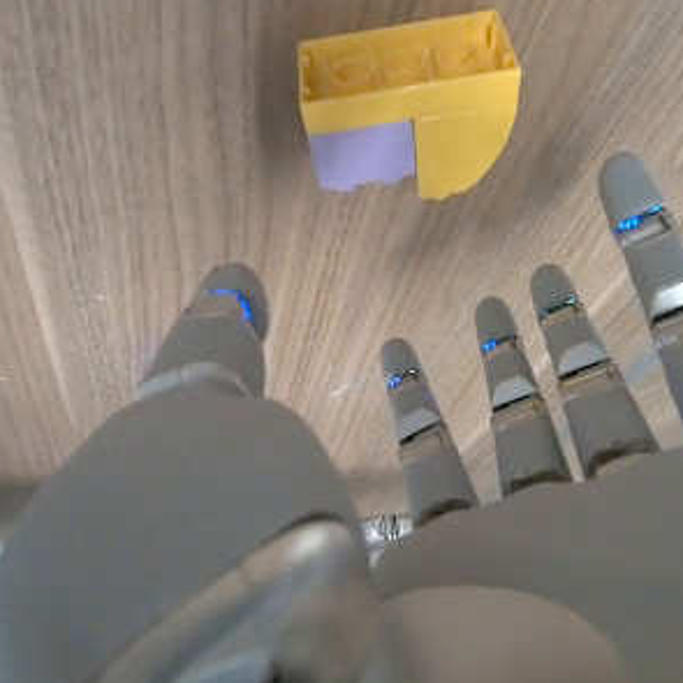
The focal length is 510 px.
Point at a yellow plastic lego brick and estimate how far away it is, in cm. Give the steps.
Pixel: (427, 72)
Endpoints: (309, 130), (517, 95)
Span in the image = sqrt((517 - 309)**2 + (130 - 95)**2) = 211 px
Actual span ~ 6.1 cm
Depth = focal length * actual span / span in the image = 510 * 6.1 / 211 = 14.7 cm
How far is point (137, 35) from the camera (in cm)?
15.4
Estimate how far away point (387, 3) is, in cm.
15.6
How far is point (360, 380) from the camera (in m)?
0.33
